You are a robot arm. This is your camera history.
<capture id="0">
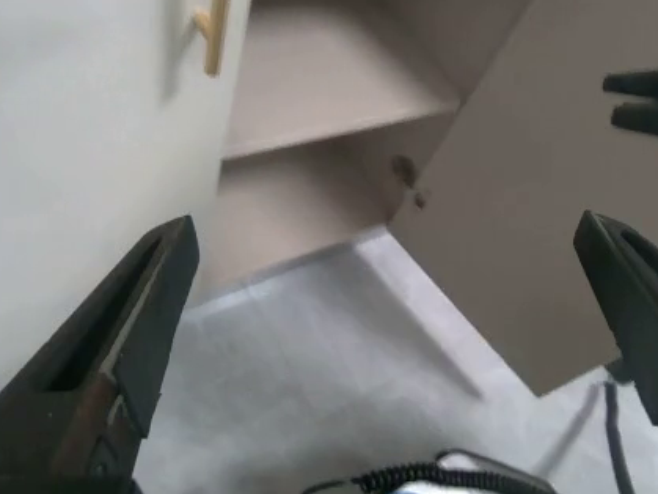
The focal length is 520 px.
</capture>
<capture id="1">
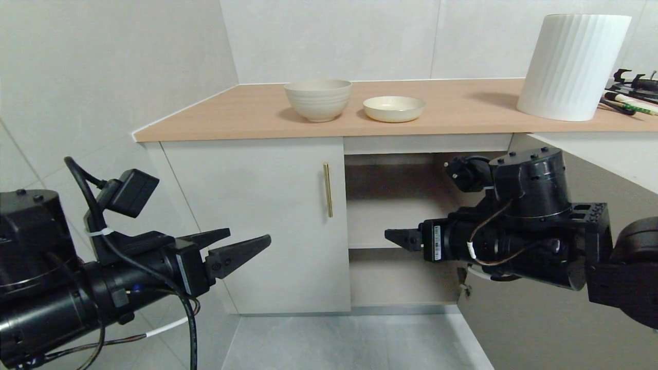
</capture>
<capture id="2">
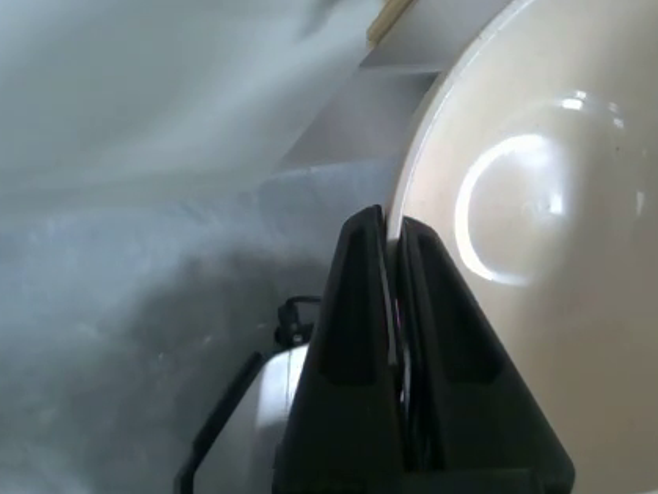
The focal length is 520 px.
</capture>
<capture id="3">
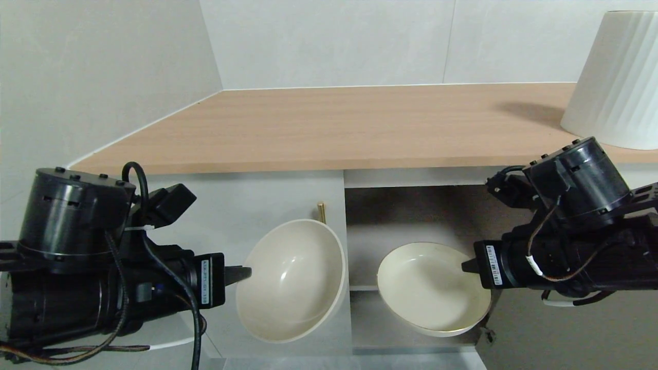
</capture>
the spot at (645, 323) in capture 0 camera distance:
10.5 cm
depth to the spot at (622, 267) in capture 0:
11.5 cm
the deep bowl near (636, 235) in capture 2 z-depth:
18.8 cm
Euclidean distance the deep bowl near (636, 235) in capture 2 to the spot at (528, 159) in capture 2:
5.2 cm
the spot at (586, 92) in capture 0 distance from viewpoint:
56.2 cm
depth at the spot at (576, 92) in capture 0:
56.7 cm
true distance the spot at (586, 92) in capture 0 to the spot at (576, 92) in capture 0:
1.0 cm
